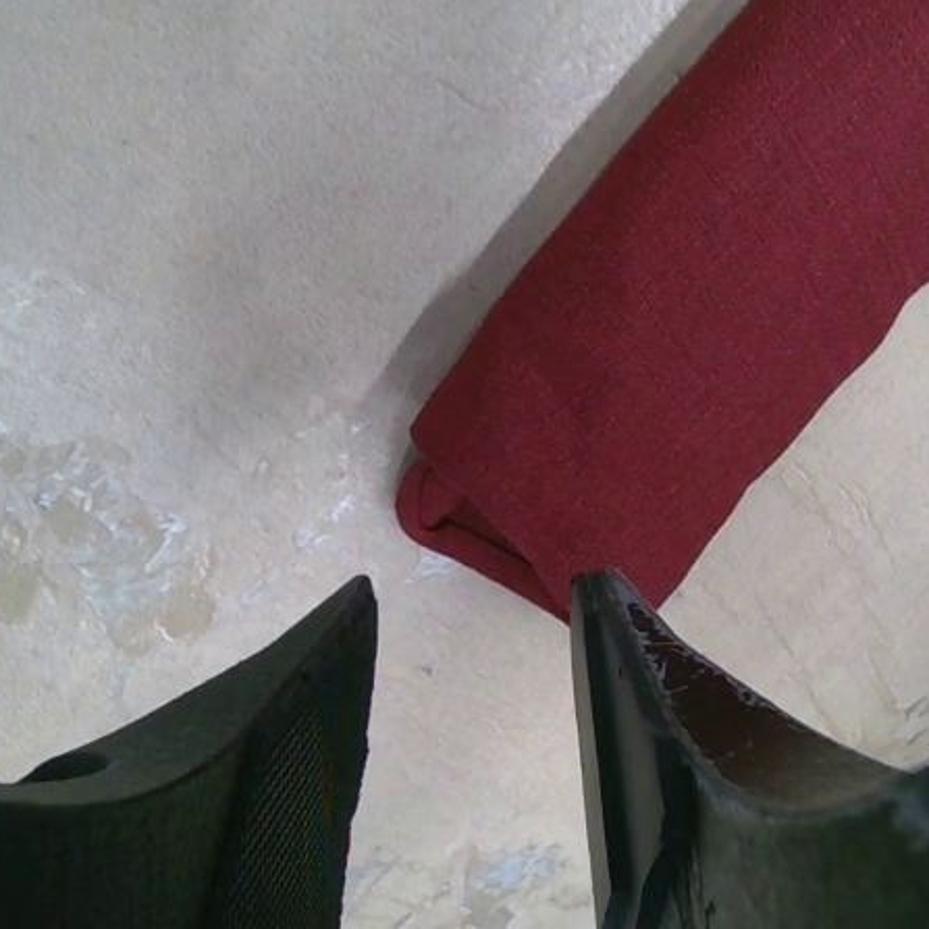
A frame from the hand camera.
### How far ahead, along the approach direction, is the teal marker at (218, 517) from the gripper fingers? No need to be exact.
Not in this picture

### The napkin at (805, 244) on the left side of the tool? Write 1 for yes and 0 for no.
0

